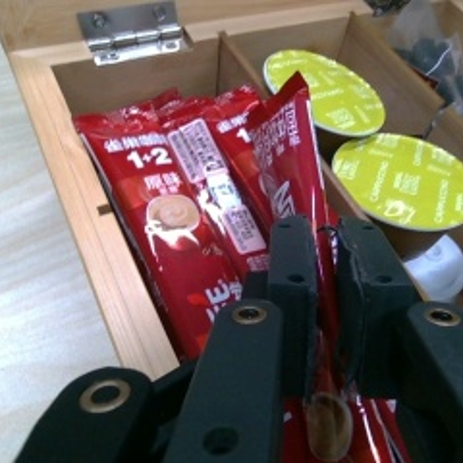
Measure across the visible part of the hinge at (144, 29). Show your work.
True size ≈ 3.7 cm
Edge pixels: (85, 40), (179, 23)
Size in pixels = √((179 - 85)² + (40 - 23)²) = 96 px
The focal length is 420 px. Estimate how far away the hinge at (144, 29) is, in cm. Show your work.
Depth = focal length · true size / size in pixels = 420 · 3.7 / 96 = 16.2 cm
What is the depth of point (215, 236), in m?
0.122
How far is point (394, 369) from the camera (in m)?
0.077
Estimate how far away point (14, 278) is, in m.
0.179
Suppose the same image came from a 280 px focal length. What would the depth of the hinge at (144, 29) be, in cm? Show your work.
Depth = focal length · true size / size in pixels = 280 · 3.7 / 96 = 10.8 cm
